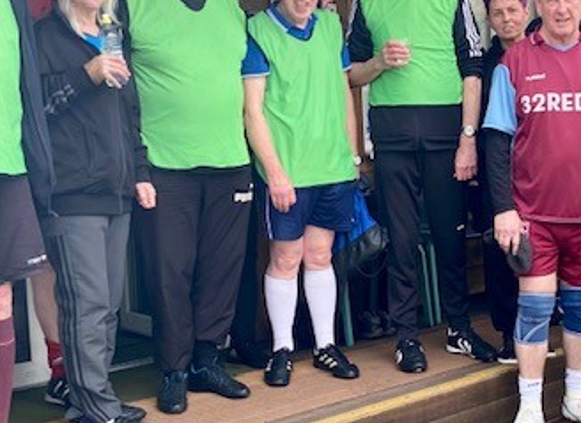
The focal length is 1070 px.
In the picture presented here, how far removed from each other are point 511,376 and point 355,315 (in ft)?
4.01

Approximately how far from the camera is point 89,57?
316 cm

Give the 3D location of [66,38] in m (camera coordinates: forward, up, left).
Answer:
(3.16, 0.50, 0.64)

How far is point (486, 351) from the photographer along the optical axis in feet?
13.2

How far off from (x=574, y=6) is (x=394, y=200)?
0.97 meters

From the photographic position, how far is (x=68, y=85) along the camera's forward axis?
10.2 feet

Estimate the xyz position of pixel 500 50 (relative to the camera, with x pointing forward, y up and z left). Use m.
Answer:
(4.04, 0.61, -0.80)

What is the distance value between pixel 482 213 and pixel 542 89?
0.73 meters

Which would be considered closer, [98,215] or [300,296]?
[98,215]

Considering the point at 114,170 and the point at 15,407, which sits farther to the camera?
the point at 15,407

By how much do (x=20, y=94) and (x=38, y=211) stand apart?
0.33m

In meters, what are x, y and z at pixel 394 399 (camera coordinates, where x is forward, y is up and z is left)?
(3.56, -0.63, -0.35)

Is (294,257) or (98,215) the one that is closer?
(98,215)

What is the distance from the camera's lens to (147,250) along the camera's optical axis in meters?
3.51

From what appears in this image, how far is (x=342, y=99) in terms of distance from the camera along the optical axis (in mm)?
3843

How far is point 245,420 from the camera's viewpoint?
3.38m

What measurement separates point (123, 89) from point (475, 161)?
1.32m

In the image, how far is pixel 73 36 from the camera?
10.4 ft

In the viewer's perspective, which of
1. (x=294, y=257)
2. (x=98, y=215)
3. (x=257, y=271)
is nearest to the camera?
(x=98, y=215)

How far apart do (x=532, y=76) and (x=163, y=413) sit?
1.64 m

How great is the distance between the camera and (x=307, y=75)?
374cm

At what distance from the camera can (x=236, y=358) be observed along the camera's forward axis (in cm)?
444

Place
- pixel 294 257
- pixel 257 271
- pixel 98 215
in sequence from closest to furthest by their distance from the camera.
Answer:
pixel 98 215
pixel 294 257
pixel 257 271
